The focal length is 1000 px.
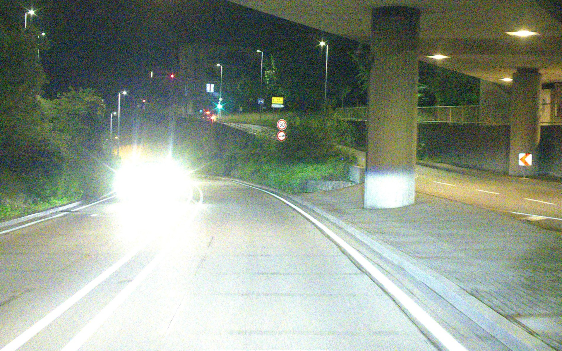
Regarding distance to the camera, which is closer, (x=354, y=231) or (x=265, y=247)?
(x=265, y=247)

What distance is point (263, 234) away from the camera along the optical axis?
2067 centimetres

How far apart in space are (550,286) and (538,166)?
34639mm

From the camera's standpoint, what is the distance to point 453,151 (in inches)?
2207

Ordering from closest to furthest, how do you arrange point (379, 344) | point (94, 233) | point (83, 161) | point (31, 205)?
point (379, 344) < point (94, 233) < point (31, 205) < point (83, 161)

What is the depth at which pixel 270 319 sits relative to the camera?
9.66m

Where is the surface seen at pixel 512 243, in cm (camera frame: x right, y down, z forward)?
(370, 113, 1595)

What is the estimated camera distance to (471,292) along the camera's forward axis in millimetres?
10656

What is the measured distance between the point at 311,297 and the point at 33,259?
18.4 ft

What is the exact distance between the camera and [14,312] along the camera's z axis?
9960 mm

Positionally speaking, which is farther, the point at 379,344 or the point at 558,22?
the point at 558,22

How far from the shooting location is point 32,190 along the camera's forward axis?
2930 cm

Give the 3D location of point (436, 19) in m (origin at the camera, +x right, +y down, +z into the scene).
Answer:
(4.46, -4.30, 28.45)

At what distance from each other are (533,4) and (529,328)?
57.6 ft

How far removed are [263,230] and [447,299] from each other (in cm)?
1087

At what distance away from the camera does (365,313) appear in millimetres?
10119

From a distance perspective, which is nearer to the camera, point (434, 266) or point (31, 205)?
point (434, 266)

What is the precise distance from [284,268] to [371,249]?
324 cm

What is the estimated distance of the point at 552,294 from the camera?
417 inches

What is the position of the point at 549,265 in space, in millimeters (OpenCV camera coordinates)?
(3491, 1197, 12955)

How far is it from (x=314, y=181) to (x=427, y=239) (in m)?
24.7

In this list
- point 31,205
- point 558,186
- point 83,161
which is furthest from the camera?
point 558,186

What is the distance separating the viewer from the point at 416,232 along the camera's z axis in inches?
751
